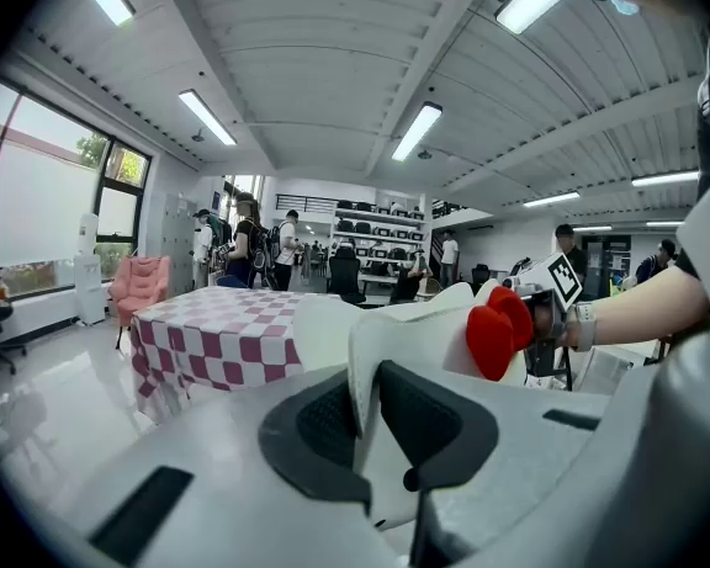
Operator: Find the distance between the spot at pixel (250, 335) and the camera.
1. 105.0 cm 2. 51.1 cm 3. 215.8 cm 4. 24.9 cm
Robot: 2
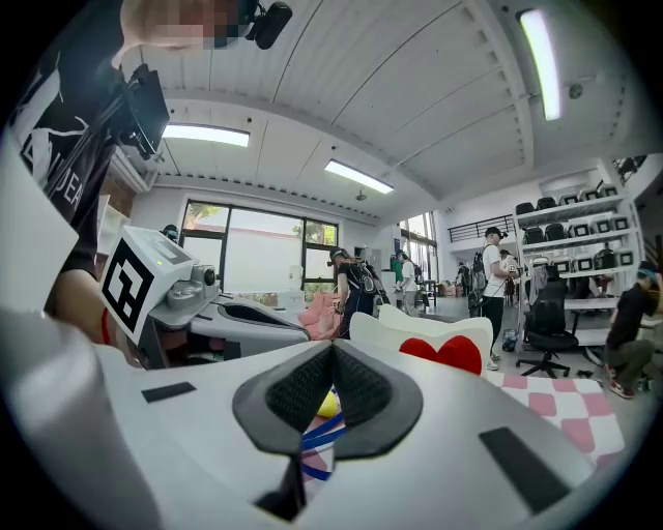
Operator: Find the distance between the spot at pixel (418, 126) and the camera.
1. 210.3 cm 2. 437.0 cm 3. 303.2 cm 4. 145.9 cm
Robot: 4
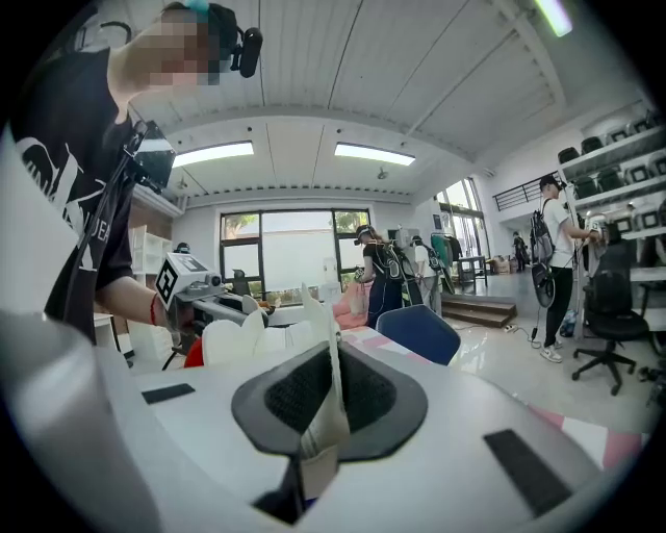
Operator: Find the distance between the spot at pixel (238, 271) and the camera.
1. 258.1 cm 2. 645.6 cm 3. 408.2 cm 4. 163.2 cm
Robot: 1
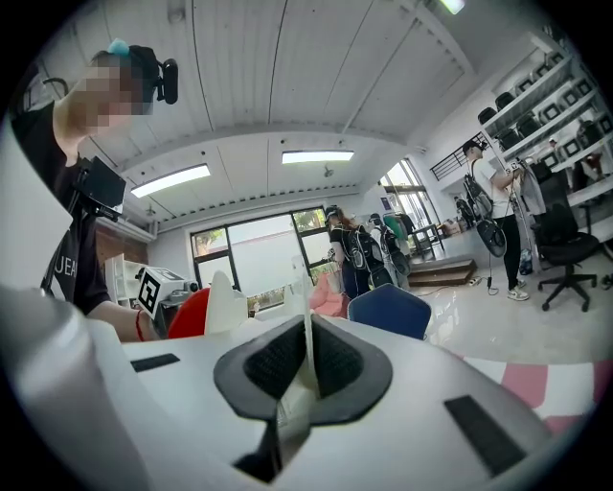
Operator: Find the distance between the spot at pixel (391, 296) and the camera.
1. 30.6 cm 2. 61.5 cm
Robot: 2
